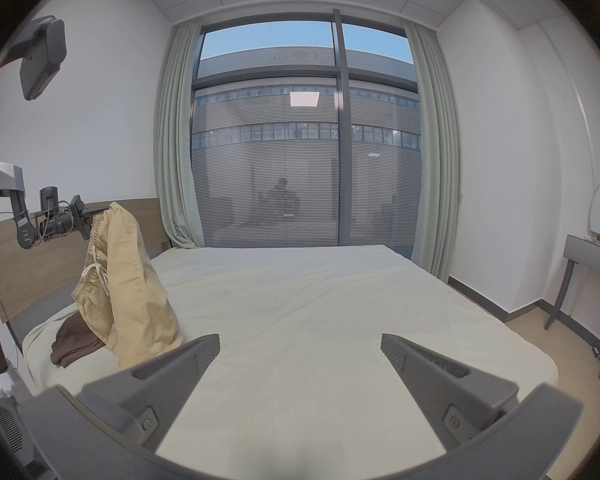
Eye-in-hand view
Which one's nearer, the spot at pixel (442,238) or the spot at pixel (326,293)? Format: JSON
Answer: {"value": "spot at pixel (326,293)"}
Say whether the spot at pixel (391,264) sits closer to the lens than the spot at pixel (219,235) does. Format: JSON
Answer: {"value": true}
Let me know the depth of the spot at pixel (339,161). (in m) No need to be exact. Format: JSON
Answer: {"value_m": 1.5}
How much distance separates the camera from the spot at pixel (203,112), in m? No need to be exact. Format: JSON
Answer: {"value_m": 1.3}
